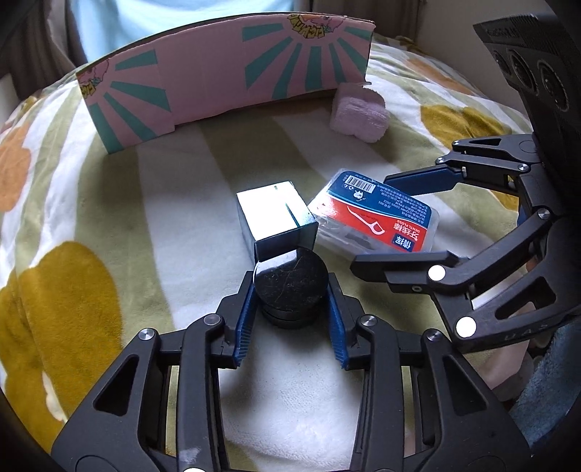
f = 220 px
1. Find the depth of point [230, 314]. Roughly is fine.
8 cm
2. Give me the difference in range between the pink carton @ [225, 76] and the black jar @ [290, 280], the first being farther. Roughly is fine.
7 cm
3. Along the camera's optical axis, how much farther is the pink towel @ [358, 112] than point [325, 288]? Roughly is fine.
8 cm
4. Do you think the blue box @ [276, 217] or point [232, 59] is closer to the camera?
The blue box @ [276, 217]
